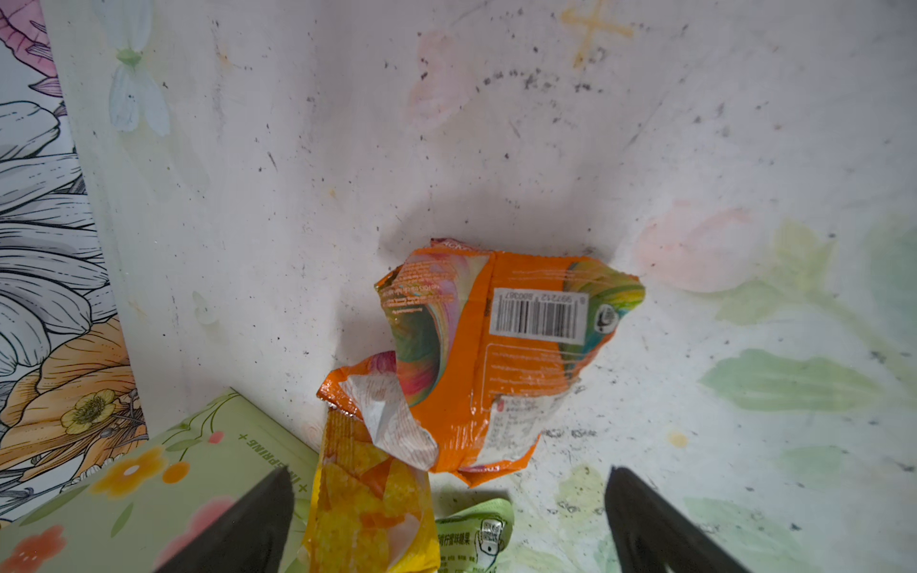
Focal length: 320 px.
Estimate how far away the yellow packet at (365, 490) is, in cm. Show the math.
Real span ≈ 6.7 cm
Endpoints: (313, 490), (430, 490)
Span in the image = 430 - 313 = 117 px
Distance from the camera = focal length * real span / span in the image = 320 * 6.7 / 117 = 18.3 cm
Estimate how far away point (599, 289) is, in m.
0.121
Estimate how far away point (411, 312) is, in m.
0.150
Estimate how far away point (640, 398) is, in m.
0.157
